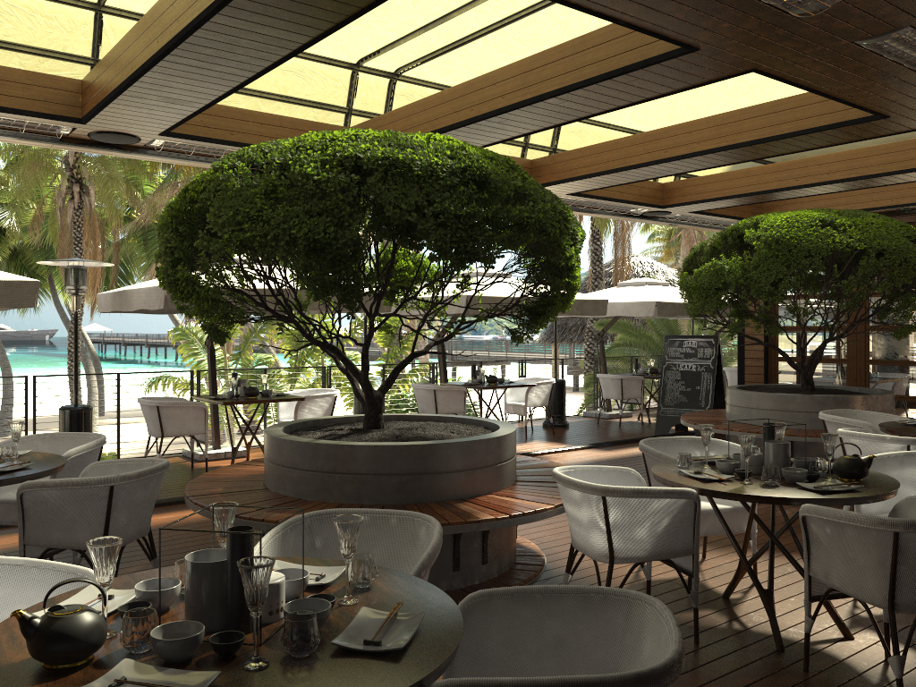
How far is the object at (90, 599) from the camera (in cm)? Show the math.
Opposite edges: (34, 613), (134, 592)
True span ~ 26.5 cm
Apparent span = sqrt((134 - 34)**2 + (613 - 592)**2) = 102 px
Focal length ~ 790 px
Depth = focal length * true span / apparent span = 790 * 26.5 / 102 = 205.2 cm
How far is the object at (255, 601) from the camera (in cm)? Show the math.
Opposite edges: (256, 556), (250, 671)
True span ~ 25.2 cm
Apparent span = sqrt((256 - 250)**2 + (671 - 556)**2) = 115 px
Depth = focal length * true span / apparent span = 790 * 25.2 / 115 = 173.1 cm
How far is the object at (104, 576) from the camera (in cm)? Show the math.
Opposite edges: (113, 535), (107, 639)
True span ~ 24.9 cm
Apparent span = sqrt((113 - 107)**2 + (639 - 535)**2) = 104 px
Depth = focal length * true span / apparent span = 790 * 24.9 / 104 = 189.1 cm
